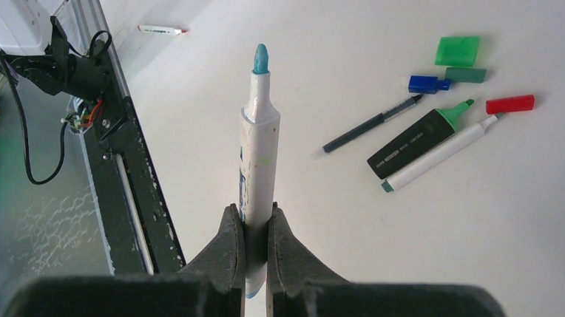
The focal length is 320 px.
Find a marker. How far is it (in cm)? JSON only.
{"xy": [259, 114], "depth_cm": 9.7}
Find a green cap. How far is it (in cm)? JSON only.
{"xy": [458, 48], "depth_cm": 27.8}
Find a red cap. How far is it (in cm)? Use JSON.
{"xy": [516, 103], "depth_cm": 25.2}
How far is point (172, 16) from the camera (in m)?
0.501
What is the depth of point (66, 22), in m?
0.673
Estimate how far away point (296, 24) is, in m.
0.381
